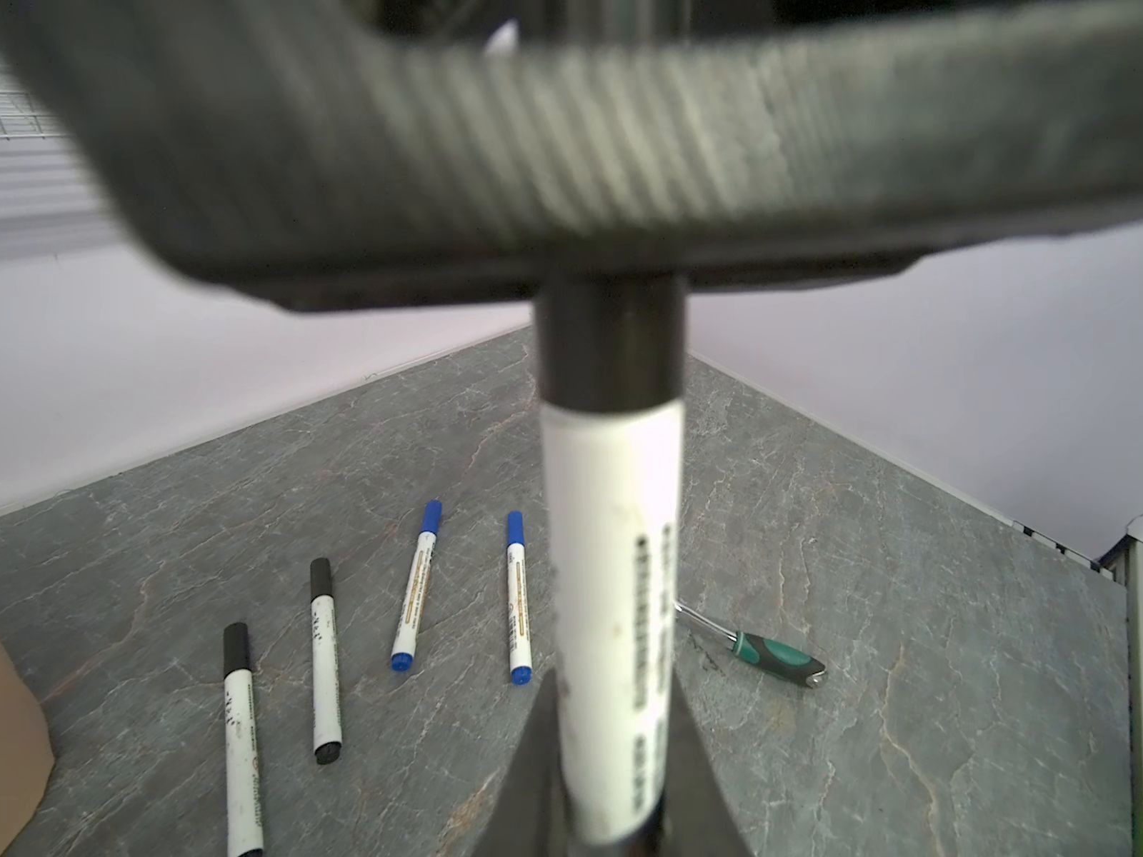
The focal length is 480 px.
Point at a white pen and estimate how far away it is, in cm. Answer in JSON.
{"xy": [401, 655], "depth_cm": 31.8}
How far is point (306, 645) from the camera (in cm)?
32.8
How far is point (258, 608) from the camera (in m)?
0.343
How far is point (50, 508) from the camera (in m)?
0.388
